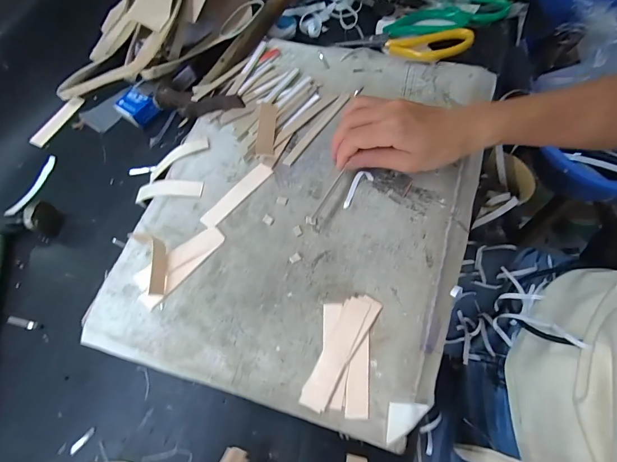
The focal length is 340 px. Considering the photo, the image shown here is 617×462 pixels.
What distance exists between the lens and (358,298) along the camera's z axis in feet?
0.972

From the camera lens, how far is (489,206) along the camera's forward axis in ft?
1.368

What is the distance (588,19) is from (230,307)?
2.393 feet

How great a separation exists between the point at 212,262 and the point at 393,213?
0.589ft

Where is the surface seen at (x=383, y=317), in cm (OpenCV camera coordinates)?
(6.4, 7.3, 29.0)

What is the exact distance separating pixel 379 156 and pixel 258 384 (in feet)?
0.735

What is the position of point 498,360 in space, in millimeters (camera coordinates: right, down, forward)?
(204, 139, 367)

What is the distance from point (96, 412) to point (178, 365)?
0.306ft

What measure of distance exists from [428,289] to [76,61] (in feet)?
1.808

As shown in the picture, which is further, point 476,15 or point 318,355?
point 476,15

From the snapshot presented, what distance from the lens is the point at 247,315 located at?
0.991ft

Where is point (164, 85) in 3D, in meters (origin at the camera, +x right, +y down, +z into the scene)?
(-0.180, -0.182, 0.429)

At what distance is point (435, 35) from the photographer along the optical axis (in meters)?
0.437

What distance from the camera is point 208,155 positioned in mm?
377

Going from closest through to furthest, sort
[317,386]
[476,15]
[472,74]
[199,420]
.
[317,386] < [199,420] < [472,74] < [476,15]

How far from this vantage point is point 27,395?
32.3 centimetres

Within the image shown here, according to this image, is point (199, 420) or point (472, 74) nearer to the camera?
point (199, 420)

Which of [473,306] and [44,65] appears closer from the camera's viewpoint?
[473,306]

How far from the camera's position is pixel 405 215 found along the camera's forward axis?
12.84 inches

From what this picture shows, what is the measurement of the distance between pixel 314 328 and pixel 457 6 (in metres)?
0.465

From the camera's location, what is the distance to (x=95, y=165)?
42.3 centimetres

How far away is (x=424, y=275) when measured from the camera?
0.302 m

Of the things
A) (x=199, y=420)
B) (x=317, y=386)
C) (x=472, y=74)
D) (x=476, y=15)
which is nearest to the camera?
(x=317, y=386)
